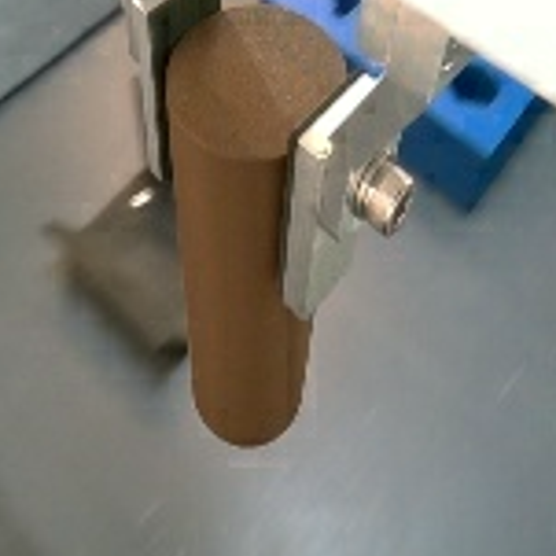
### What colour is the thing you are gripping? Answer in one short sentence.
It is brown.

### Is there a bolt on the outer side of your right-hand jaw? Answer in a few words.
Yes, there is.

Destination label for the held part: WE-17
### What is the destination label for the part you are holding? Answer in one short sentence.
The destination label is WE-17.

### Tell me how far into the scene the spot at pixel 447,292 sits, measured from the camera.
It's about 44.6 cm away.

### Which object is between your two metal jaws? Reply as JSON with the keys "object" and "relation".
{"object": "cylinder", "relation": "between the metal jaws"}

